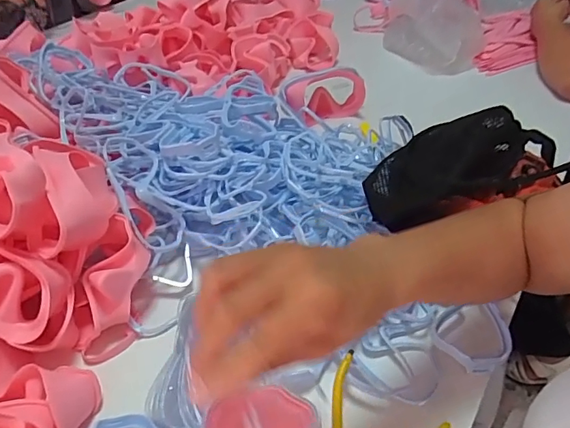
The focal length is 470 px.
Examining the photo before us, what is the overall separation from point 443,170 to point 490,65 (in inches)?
23.63

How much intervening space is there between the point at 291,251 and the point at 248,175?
0.330 metres

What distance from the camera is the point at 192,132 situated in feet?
2.008

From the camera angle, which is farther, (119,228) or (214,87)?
(214,87)

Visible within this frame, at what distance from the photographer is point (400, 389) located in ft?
1.419

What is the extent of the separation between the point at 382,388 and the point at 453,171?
0.223 metres

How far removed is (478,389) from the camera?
44.4 cm

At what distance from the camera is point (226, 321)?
0.785ft

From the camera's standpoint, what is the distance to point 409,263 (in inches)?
11.95

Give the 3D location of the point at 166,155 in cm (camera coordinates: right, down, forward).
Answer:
(-14.1, -6.9, 55.6)

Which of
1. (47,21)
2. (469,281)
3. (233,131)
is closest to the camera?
(469,281)

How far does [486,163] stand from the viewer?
1.599 feet

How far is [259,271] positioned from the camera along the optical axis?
0.249 m

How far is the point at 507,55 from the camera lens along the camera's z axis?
98.5cm

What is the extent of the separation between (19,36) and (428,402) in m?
1.132

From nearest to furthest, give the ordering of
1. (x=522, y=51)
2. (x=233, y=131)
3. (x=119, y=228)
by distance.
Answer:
(x=119, y=228) < (x=233, y=131) < (x=522, y=51)

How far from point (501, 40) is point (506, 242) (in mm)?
827

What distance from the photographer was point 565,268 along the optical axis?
322 millimetres

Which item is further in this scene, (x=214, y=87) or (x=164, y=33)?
(x=164, y=33)

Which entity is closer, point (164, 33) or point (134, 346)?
point (134, 346)

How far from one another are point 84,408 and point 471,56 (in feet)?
3.037

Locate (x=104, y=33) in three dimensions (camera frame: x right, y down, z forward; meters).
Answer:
(-0.364, -0.363, 0.940)

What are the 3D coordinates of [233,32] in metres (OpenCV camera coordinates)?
(-0.106, -0.371, 0.957)
